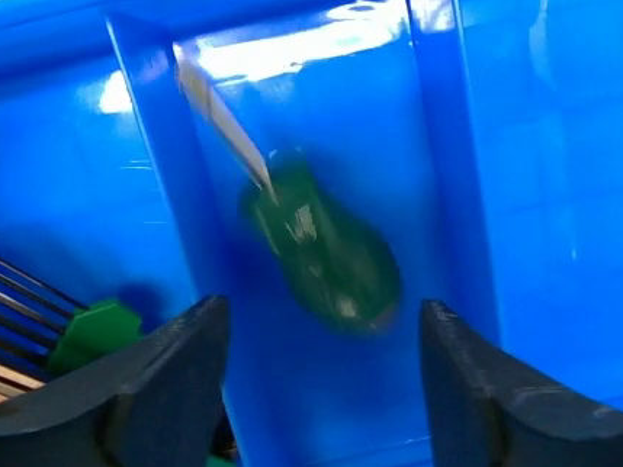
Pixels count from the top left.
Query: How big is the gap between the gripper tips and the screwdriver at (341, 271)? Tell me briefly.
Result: The Euclidean distance from the gripper fingertips to the screwdriver at (341, 271) is 1.4 in.
